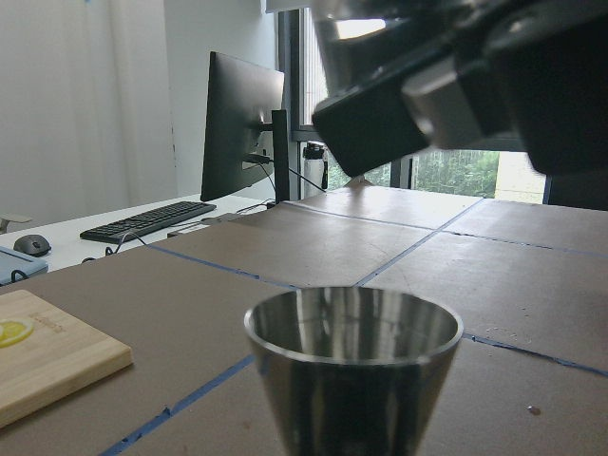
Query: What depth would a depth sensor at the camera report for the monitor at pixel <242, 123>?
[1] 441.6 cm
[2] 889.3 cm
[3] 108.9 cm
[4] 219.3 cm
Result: [3] 108.9 cm
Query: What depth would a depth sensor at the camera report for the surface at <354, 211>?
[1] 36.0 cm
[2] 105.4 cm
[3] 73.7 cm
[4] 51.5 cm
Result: [2] 105.4 cm
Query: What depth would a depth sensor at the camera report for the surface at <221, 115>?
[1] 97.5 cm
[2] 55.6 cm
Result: [1] 97.5 cm
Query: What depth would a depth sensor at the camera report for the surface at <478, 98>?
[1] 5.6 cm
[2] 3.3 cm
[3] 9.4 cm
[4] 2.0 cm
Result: [3] 9.4 cm
